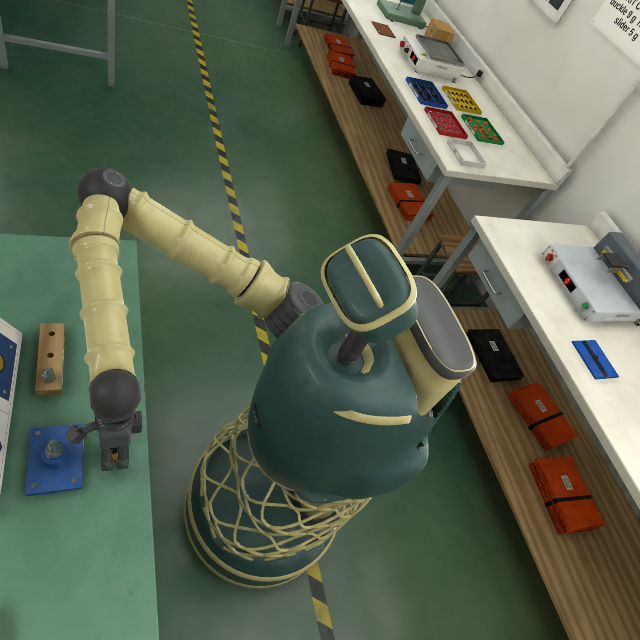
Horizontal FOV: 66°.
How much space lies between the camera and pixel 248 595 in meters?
1.719

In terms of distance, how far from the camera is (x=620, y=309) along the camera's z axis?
6.263 ft

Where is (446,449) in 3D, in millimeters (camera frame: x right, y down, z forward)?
(600, 614, 2350)

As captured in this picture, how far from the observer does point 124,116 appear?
10.161 feet

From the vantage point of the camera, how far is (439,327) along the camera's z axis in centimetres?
106.3

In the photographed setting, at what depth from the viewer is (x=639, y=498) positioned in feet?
4.840

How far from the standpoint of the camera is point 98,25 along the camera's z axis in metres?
3.643

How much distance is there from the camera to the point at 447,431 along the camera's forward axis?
241.6cm

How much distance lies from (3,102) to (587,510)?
11.895 feet

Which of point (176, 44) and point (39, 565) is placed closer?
point (39, 565)

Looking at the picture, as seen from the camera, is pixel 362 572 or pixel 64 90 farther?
pixel 64 90

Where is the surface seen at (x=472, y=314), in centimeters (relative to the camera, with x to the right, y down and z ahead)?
(81.9, -3.0, 266.2)

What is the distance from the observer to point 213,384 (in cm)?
216.8

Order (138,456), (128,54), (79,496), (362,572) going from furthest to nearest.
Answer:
(128,54) > (362,572) > (138,456) > (79,496)

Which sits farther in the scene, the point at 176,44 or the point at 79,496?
the point at 176,44

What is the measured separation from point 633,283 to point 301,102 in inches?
112.43

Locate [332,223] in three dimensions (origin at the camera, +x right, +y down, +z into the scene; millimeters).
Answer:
(78, -606, 3110)

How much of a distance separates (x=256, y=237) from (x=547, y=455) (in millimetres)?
1851

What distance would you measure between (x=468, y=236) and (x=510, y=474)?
1.041 m

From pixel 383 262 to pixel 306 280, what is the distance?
6.235 ft

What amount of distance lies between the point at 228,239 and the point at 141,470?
6.047ft

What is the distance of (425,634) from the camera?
5.985 feet

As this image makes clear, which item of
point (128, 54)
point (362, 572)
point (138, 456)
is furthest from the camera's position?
point (128, 54)
